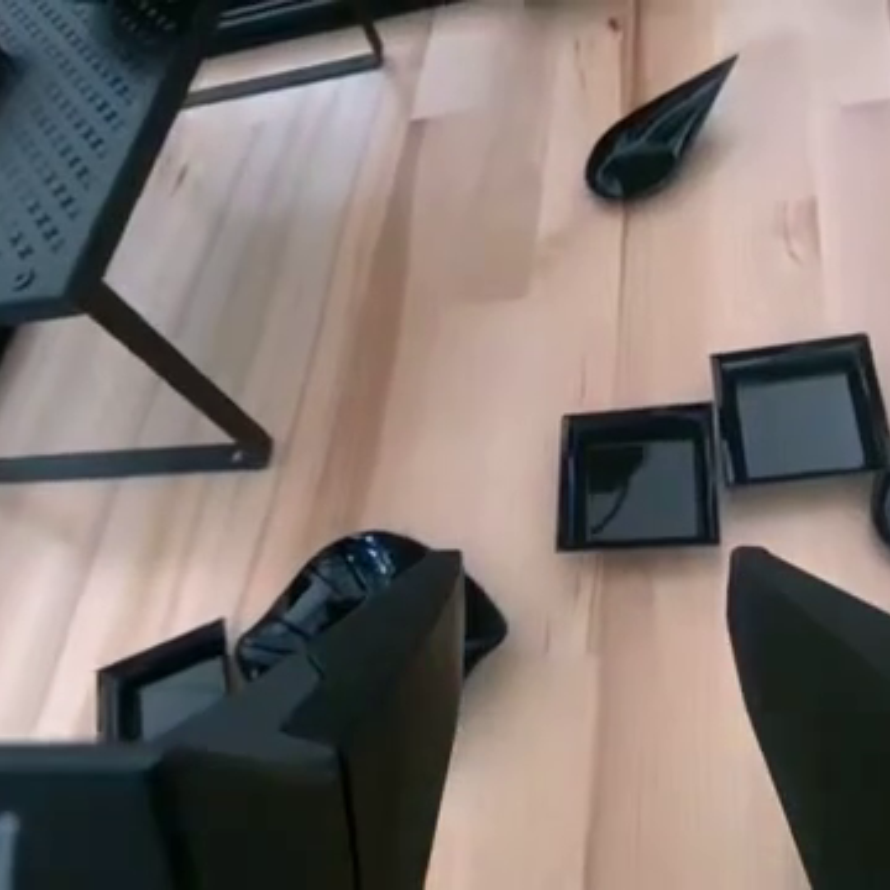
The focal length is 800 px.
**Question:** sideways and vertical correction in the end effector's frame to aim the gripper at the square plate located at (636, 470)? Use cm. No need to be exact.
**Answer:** Right by 3 centimetres and down by 6 centimetres

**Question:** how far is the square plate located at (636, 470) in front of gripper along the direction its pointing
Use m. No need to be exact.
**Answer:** 0.21 metres

